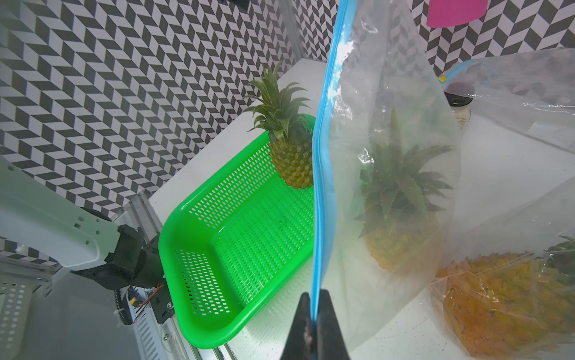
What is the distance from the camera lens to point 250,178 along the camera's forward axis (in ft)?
1.475

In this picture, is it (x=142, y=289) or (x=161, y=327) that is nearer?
(x=161, y=327)

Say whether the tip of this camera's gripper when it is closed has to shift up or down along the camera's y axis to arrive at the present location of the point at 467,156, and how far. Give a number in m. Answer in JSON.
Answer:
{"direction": "up", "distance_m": 0.104}

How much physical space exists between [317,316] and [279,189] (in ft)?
1.296

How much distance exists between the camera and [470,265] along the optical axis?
0.224 metres

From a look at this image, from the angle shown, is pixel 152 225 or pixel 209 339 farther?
pixel 152 225

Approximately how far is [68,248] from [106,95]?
388mm

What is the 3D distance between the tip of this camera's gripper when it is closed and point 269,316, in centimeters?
28.2

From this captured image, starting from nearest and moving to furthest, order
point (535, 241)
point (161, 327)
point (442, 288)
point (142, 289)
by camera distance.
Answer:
point (442, 288) → point (535, 241) → point (161, 327) → point (142, 289)

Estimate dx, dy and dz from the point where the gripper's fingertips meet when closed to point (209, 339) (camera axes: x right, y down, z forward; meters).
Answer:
(-0.117, 0.128, 0.158)

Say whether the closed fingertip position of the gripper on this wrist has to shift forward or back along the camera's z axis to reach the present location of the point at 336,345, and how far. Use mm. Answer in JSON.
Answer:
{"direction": "back", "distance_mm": 33}

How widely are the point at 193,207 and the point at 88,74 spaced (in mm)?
386

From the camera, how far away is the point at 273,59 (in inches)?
29.24

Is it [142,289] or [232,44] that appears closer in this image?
[142,289]

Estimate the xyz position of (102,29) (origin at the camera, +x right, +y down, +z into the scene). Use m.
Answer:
(-0.429, -0.320, 0.442)

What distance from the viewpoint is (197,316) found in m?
0.289

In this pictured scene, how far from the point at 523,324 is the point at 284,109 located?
34.9 cm

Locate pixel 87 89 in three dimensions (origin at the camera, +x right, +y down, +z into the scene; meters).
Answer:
(-0.487, -0.209, 0.466)

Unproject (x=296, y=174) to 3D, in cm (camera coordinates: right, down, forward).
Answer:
(-0.1, -2.2, 39.7)

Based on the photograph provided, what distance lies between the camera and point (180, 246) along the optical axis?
0.384 meters

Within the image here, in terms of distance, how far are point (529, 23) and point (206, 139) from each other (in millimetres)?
812

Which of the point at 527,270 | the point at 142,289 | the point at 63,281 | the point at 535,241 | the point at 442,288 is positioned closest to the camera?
the point at 527,270

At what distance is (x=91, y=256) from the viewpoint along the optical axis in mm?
294

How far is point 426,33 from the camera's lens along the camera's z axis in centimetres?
47.4

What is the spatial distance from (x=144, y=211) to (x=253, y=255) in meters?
0.388

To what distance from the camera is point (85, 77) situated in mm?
455

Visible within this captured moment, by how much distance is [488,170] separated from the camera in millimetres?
351
